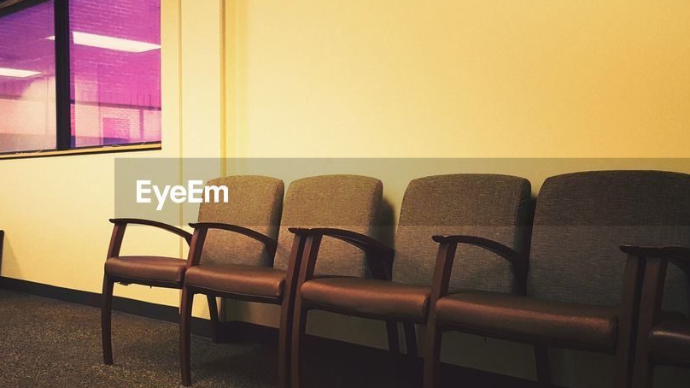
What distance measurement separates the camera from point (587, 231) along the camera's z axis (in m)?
2.38

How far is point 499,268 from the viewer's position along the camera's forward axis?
2511mm

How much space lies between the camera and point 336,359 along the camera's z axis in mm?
3325

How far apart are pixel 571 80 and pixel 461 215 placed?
66 centimetres

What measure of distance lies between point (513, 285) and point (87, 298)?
3381 millimetres

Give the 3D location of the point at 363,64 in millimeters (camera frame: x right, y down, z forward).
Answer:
(84, -624, 3297)

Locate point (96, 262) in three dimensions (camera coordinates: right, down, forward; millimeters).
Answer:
(-1777, 492, 4709)

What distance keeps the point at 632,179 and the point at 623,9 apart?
66 cm

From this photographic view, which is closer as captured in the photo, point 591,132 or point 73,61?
point 591,132

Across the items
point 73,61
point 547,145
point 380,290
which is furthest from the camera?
point 73,61

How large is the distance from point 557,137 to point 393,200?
80 centimetres

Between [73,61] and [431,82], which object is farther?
[73,61]

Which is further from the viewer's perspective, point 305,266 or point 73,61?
point 73,61

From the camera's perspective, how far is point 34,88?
5.43 meters

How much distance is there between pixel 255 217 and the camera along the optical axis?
10.7 ft

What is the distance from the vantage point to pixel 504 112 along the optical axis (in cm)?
286

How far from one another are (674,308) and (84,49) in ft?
14.1

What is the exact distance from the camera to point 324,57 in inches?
136

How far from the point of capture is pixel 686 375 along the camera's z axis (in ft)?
7.89

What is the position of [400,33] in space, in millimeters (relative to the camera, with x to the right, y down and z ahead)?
(249, -737, 3166)

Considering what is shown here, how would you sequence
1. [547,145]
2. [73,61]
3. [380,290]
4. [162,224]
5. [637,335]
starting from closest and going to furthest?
[637,335], [380,290], [547,145], [162,224], [73,61]

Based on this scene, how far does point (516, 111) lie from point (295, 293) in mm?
1159

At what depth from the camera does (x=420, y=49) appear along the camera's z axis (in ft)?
10.2
